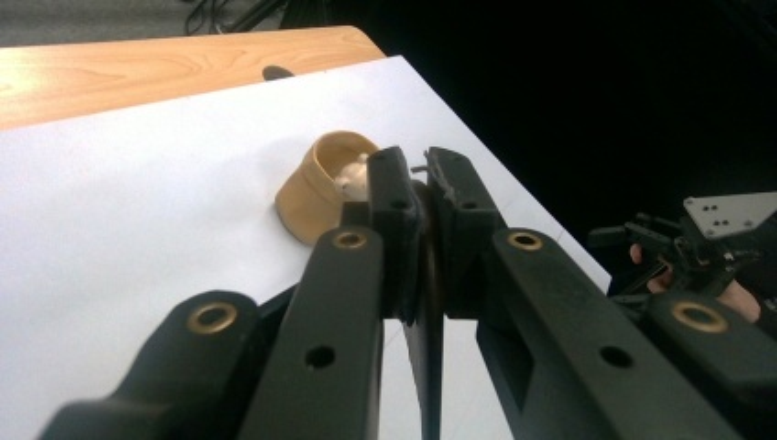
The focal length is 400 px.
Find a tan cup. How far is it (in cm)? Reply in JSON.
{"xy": [308, 198], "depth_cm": 32.5}
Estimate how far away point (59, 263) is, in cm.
25.0
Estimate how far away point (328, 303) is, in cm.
6.4
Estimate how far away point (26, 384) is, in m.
0.21
